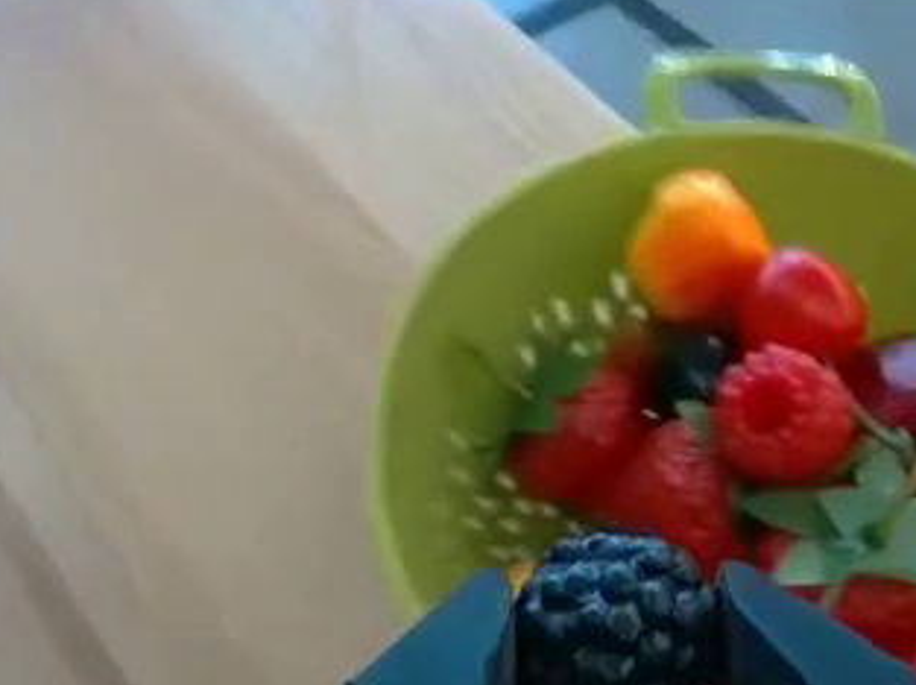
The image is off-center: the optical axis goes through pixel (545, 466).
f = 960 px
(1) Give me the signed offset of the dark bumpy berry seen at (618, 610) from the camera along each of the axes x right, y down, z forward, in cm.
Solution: (0.8, 1.5, 9.7)
